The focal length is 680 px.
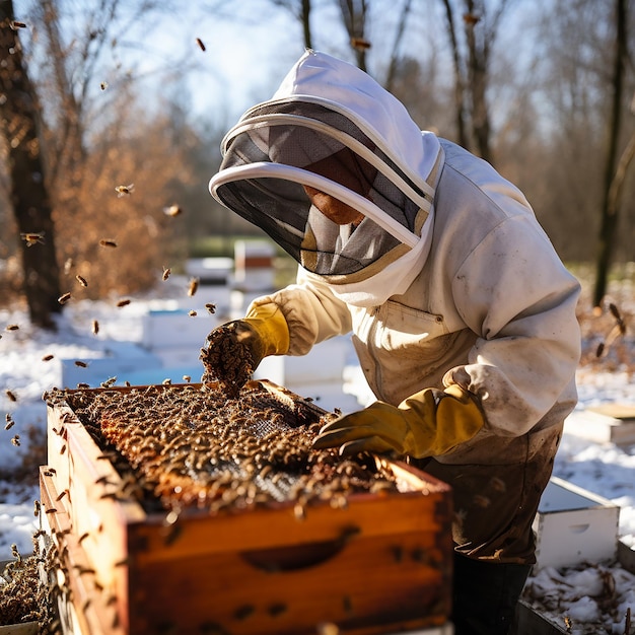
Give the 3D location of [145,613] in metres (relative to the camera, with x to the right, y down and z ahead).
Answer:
(-0.32, 0.55, 1.27)

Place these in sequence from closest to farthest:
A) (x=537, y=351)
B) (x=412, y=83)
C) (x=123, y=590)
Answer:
(x=123, y=590), (x=537, y=351), (x=412, y=83)

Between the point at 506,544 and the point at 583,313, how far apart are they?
9493mm

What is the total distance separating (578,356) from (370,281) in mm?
636

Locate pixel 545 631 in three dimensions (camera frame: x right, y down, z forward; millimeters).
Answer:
(878, 1211, 2613)

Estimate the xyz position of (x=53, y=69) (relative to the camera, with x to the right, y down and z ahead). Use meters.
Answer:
(-4.06, -3.81, 10.42)

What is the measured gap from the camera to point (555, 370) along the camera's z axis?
187 cm

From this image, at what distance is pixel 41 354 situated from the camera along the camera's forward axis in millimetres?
8445

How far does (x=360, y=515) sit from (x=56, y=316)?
978 centimetres

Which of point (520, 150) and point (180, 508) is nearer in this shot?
point (180, 508)

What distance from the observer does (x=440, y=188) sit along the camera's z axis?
2123 millimetres

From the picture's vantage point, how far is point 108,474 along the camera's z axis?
1.52 m

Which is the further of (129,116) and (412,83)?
(129,116)

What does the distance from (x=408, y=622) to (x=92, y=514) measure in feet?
2.49

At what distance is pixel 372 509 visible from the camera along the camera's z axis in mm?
1377

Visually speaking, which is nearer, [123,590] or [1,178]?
[123,590]

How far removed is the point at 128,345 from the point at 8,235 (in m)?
9.93

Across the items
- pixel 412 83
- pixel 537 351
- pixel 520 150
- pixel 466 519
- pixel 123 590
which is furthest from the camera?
pixel 520 150

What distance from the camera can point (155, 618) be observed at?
128cm

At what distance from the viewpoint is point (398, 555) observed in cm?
139

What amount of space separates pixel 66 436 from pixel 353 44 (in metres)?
3.67

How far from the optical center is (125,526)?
1.23 metres

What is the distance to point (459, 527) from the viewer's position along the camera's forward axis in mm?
2238
